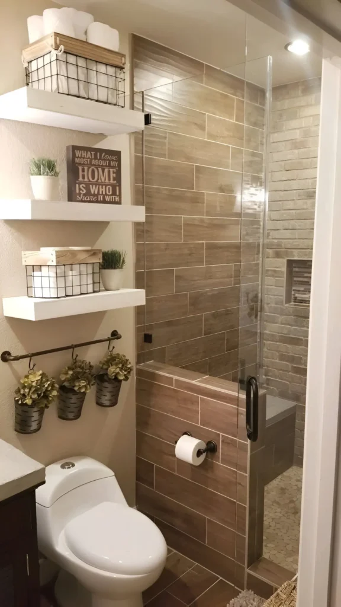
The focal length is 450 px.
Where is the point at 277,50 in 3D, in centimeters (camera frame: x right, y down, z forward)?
(57, -133, 240)

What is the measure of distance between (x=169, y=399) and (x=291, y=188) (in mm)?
1285

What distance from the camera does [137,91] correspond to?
7.71ft

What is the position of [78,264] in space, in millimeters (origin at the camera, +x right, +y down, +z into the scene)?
(-381, -163, 1882)

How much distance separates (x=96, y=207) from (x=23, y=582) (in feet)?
4.67

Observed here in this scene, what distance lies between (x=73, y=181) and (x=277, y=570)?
1.93 meters

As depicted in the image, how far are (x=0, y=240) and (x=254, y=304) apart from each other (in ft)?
3.67

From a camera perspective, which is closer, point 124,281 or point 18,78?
point 18,78

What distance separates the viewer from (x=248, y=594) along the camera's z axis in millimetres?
2041

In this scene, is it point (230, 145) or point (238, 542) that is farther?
point (230, 145)

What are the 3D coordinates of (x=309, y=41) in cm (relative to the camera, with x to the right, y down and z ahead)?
(21, -39, 67)

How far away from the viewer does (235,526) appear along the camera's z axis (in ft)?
6.79

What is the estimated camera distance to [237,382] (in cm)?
224

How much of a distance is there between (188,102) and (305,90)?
64 cm

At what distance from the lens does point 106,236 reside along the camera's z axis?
2.28 meters

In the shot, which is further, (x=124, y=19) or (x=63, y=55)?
(x=124, y=19)

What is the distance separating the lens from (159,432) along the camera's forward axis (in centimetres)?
241

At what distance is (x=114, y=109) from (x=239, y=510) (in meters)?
1.83

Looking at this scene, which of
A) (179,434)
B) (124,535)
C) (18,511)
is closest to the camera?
(18,511)

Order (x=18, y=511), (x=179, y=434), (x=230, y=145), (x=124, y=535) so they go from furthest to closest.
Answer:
(x=230, y=145) → (x=179, y=434) → (x=124, y=535) → (x=18, y=511)

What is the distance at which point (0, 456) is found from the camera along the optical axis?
1616 millimetres

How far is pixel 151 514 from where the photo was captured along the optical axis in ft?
8.20

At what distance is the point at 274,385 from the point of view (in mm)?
2105
